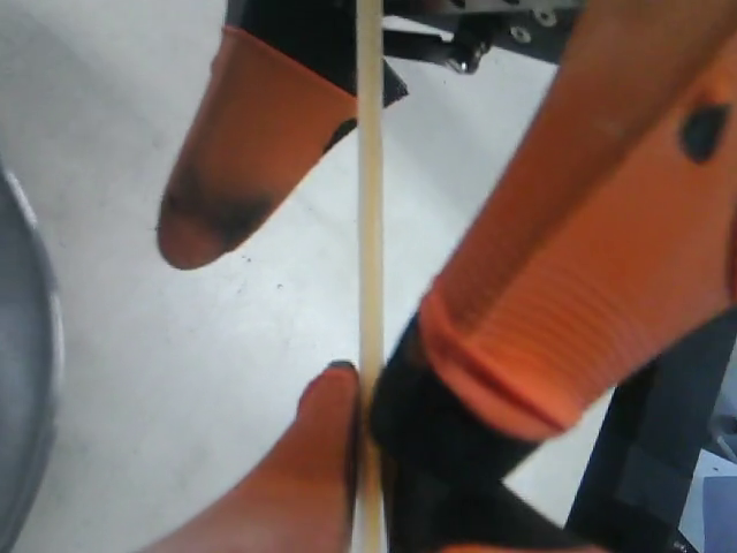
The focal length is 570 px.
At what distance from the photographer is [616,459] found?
18.12 inches

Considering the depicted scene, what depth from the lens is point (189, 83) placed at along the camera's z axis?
24.8 centimetres

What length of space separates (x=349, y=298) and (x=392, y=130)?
0.100m

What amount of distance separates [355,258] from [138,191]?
11.0 cm

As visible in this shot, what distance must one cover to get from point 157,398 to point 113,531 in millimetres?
49

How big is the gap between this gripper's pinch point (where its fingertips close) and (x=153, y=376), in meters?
0.139

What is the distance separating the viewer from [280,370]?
26.0 centimetres

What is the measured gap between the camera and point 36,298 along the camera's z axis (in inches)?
7.94

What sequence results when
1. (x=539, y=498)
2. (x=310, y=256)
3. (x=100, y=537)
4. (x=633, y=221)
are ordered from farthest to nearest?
(x=539, y=498) → (x=310, y=256) → (x=100, y=537) → (x=633, y=221)

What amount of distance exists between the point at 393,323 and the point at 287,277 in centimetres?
6.7

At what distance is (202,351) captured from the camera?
240mm

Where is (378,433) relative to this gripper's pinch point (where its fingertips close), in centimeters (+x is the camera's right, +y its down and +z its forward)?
(0.0, -0.7, -4.1)

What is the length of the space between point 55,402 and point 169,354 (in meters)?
0.044

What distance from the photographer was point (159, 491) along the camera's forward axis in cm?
22.4

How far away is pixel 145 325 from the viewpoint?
0.747 feet

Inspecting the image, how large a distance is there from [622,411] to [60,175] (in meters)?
0.458

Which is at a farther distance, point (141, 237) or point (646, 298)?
point (141, 237)

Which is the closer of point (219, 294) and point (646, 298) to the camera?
point (646, 298)

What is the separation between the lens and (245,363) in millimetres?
250

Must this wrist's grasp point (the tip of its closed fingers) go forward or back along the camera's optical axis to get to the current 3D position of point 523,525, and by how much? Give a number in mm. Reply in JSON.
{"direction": "back", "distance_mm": 55}

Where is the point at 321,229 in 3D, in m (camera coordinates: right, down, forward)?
(-0.022, -0.011, 0.282)

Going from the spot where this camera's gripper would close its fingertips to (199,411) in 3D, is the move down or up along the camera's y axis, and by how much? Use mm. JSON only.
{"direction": "down", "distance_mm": 35}

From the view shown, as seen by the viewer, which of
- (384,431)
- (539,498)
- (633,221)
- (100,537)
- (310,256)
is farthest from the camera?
(539,498)

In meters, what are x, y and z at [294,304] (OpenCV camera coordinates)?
(-0.034, 0.025, 0.268)

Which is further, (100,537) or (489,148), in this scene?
(489,148)

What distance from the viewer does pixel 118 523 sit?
0.214 metres

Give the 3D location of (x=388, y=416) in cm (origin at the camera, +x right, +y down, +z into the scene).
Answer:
(0.3, 2.2, 7.6)
